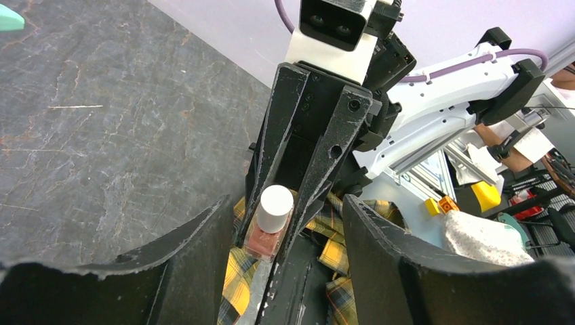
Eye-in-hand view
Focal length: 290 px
From the jaws, how far left or right is the bottle? I need it in mm.
9 millimeters to the left
Could you estimate how far the white cap is from the fingertips of the gripper? I need it in mm.
approx. 13 millimeters
